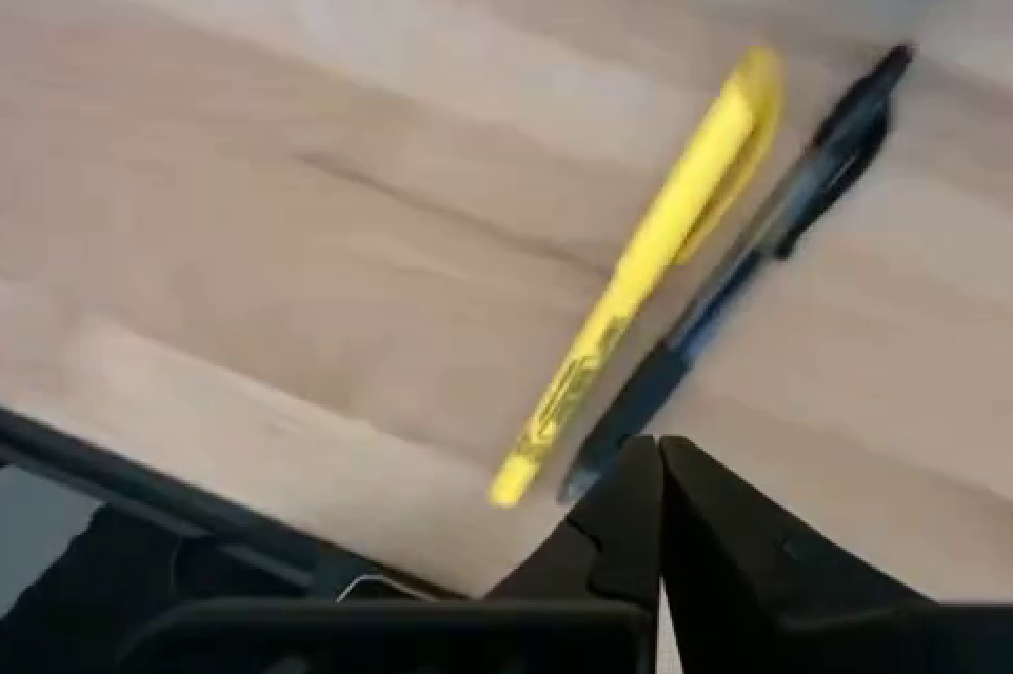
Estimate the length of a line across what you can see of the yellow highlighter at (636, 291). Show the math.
True size ≈ 13.6 cm
Edges: (503, 504), (779, 63)
Apparent size = √((779 − 503)² + (504 − 63)²) = 520 px
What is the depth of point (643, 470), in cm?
9.0
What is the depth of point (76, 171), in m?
0.198
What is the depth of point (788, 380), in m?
0.179
